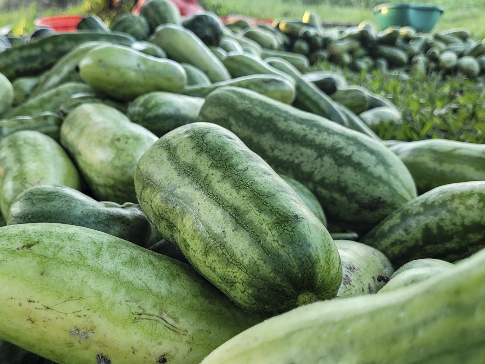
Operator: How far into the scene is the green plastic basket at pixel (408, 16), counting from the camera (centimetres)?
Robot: Its depth is about 402.9 centimetres.
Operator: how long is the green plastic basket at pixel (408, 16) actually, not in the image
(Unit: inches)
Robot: Probably 19.4 inches.
